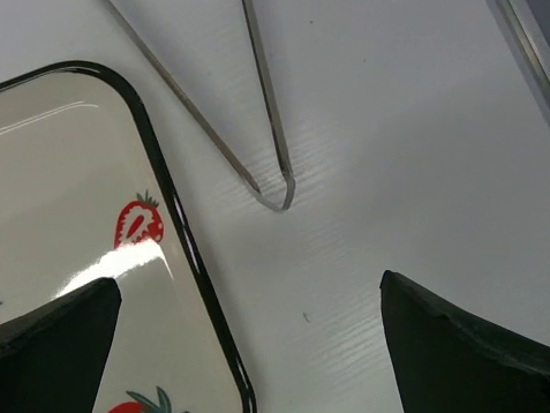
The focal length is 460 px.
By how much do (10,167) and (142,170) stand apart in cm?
8.1

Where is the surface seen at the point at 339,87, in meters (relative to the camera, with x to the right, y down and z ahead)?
(0.040, -0.074, 0.288)

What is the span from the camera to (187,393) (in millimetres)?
275

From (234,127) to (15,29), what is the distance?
147 millimetres

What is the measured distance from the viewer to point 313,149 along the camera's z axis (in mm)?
286

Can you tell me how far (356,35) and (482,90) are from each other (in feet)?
0.29

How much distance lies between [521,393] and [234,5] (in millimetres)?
273

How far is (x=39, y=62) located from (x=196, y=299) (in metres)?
0.17

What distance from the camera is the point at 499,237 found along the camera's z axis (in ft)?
0.96

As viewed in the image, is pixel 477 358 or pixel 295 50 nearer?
pixel 477 358

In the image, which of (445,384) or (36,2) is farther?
(36,2)

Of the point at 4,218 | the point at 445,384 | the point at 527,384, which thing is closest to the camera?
the point at 527,384

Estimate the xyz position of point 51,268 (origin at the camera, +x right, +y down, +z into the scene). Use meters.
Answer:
(-0.138, 0.038, 0.274)

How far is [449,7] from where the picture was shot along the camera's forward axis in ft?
0.96

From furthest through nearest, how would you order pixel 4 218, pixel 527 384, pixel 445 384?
1. pixel 4 218
2. pixel 445 384
3. pixel 527 384

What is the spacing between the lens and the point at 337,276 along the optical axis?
11.24 inches

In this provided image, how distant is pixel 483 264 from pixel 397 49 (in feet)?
0.48

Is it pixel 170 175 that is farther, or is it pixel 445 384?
pixel 170 175

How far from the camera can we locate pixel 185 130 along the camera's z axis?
0.28 metres

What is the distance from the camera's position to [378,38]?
290mm

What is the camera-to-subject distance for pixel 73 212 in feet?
0.90

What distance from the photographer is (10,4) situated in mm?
279

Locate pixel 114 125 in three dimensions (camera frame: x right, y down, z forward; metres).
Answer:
(-0.097, -0.049, 0.275)
